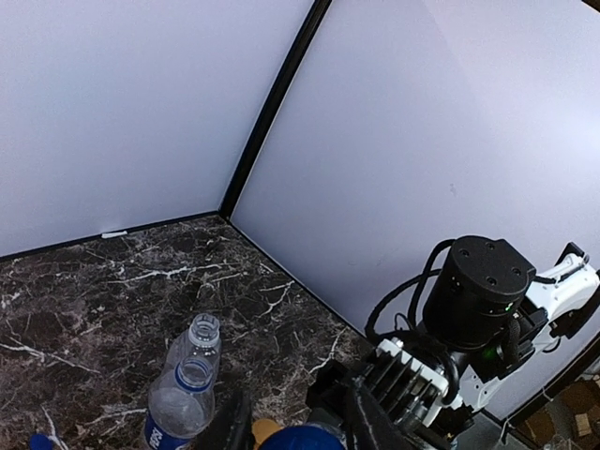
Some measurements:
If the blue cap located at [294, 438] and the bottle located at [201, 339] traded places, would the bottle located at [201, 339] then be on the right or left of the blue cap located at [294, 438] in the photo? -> Right
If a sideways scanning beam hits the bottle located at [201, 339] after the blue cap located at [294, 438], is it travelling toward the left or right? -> Left
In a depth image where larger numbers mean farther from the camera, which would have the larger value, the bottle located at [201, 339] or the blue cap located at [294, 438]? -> The bottle
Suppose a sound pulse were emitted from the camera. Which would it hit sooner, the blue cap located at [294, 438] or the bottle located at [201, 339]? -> The blue cap
